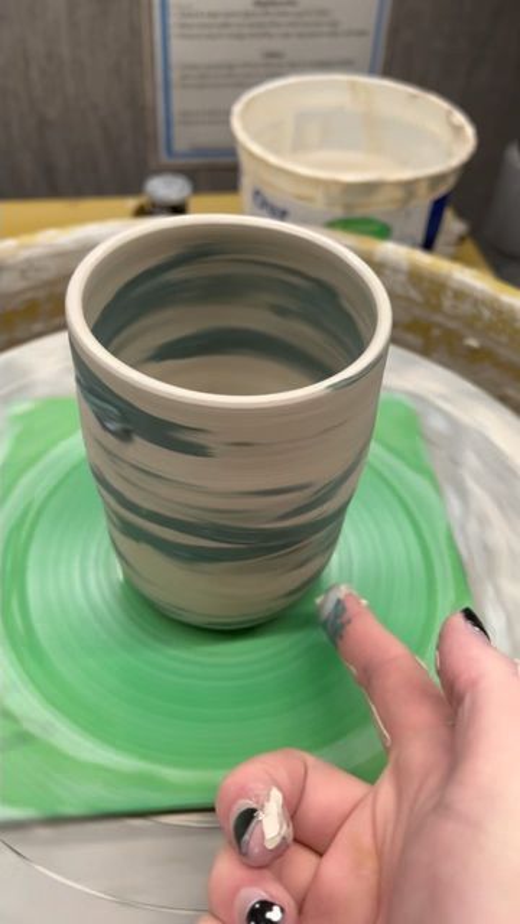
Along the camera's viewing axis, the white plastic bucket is 0.660 meters out.
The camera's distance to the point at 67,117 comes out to 0.727 meters.
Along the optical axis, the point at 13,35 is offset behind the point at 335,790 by 0.296 meters.
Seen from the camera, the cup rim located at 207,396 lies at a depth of 0.347 meters.
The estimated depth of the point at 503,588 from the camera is 0.450 meters.
